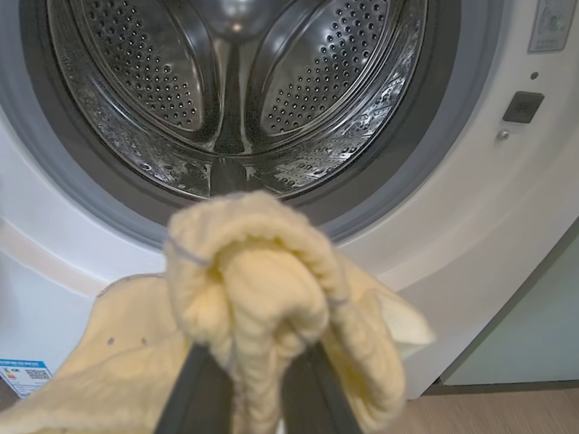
The depth gap between the spot at (497, 199) and the farther spot at (460, 329) is 11.6 cm.
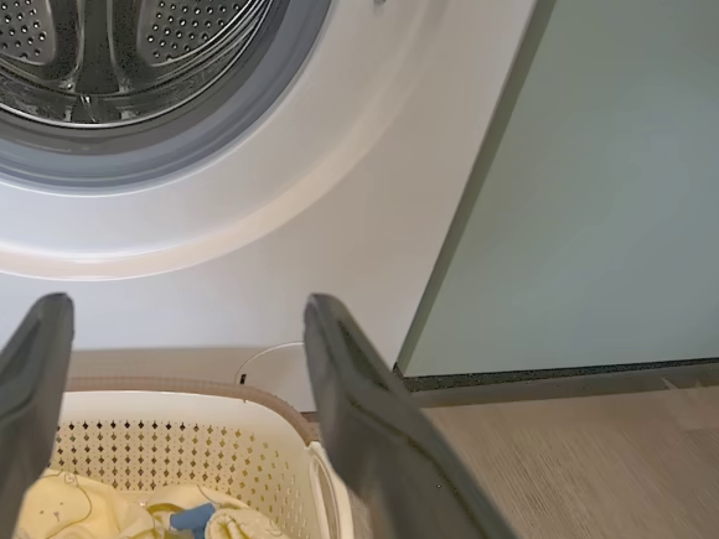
The depth gap between the spot at (611, 11) and the farther spot at (682, 497) is 30.5 cm.
